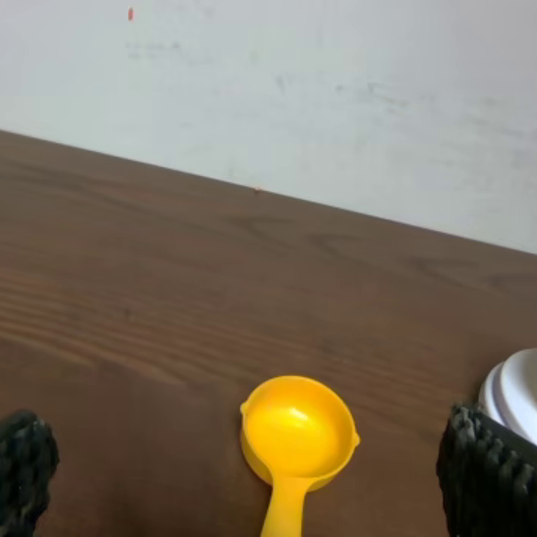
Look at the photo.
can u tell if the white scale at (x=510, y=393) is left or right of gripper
right
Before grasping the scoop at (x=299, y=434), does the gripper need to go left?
no
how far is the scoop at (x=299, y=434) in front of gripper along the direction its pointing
14.8 cm
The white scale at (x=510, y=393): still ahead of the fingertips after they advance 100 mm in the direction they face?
yes
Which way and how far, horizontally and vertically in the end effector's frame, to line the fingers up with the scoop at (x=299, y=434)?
3.0 cm right, 14.7 cm down
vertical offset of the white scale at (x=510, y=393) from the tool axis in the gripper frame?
14.7 cm down
